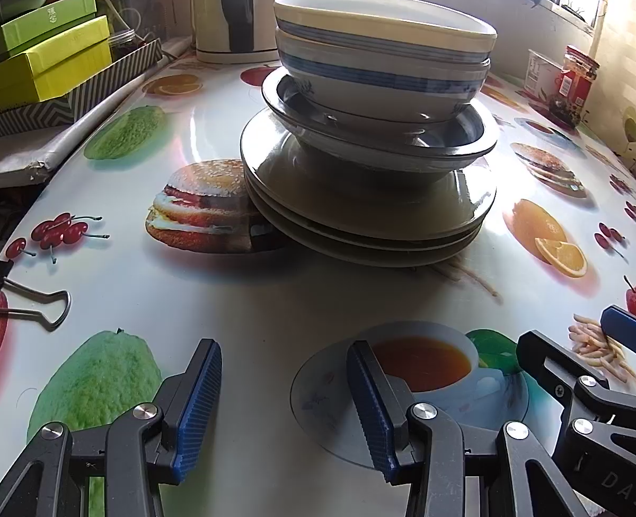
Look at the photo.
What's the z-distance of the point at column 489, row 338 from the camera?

139 mm

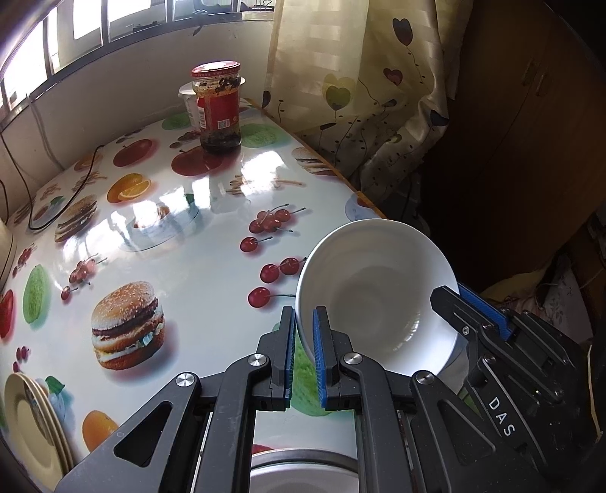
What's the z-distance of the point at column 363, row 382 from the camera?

66 mm

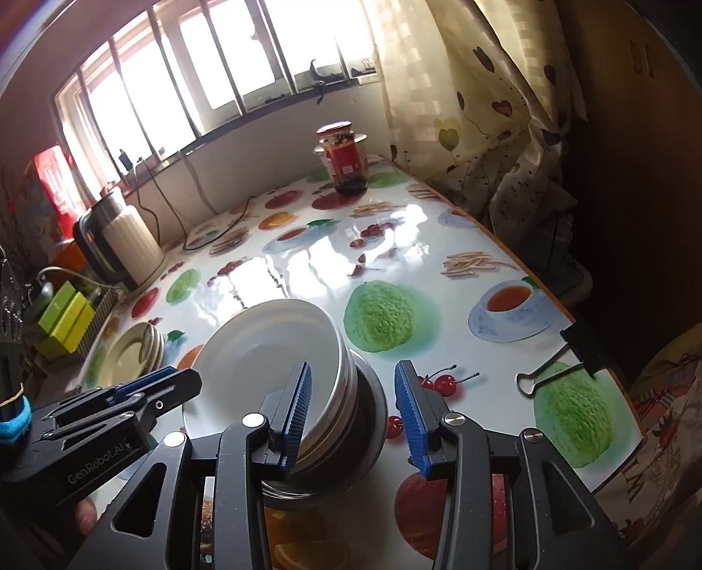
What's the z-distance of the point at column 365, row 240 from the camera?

357 mm

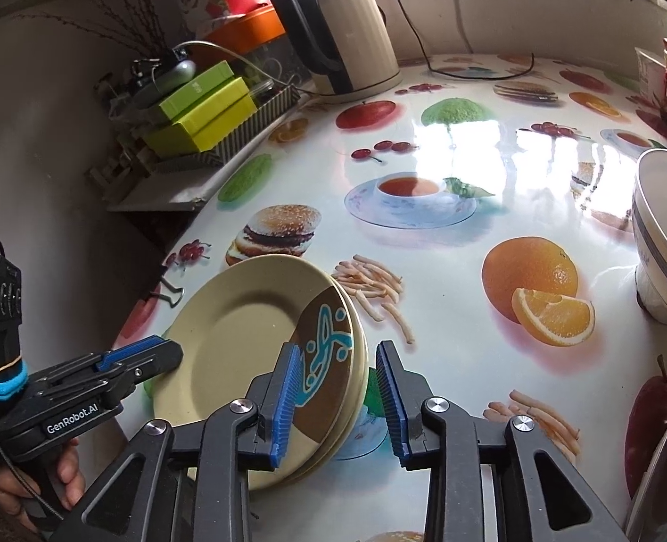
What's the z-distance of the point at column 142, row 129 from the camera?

609 mm

